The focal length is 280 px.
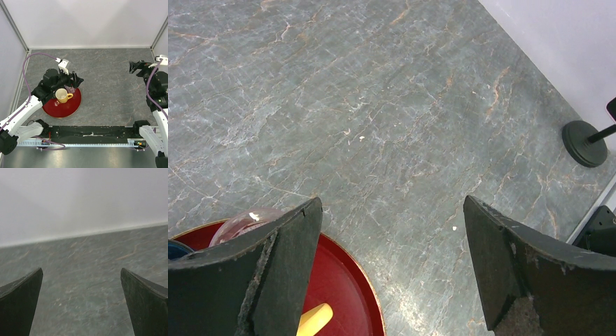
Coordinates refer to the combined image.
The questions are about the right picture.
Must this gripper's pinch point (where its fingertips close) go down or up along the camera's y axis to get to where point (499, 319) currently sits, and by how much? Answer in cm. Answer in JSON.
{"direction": "down", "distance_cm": 3.7}

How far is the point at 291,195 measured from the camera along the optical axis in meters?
0.37

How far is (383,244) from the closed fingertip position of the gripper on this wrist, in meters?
0.25

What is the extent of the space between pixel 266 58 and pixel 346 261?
1.117ft

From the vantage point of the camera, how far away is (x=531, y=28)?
26.46 inches

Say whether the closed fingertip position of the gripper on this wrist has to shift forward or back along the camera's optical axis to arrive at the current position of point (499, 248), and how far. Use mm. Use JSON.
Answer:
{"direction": "back", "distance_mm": 50}

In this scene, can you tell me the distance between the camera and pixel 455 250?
1.365 feet

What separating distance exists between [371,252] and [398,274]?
48 mm

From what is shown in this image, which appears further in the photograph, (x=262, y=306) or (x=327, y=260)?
(x=327, y=260)

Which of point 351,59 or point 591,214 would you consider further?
point 591,214

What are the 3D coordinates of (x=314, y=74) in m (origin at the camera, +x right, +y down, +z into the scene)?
(-0.135, -0.156, 0.453)

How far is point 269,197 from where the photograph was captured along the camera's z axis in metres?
0.36

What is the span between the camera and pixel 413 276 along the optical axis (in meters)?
0.38

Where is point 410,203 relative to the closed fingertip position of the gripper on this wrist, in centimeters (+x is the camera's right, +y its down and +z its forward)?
(2.3, 3.4, 27.2)

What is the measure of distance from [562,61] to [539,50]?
0.196 ft

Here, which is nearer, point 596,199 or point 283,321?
point 283,321

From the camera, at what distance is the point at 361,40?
514 millimetres

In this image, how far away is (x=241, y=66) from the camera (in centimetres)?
41.6

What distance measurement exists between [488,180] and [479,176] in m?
0.02

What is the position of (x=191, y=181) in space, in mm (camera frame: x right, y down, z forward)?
(-254, 15, 337)

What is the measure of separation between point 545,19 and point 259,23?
62.0cm

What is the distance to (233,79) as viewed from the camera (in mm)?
404

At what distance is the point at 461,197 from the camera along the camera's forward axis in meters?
0.45

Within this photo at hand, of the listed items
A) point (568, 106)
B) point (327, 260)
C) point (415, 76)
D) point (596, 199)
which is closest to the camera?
point (327, 260)

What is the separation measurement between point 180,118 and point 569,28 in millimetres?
769

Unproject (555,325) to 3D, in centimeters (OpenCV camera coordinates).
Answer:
(4.0, 3.9, 6.8)

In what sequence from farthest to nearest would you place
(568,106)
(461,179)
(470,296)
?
(568,106) > (461,179) > (470,296)
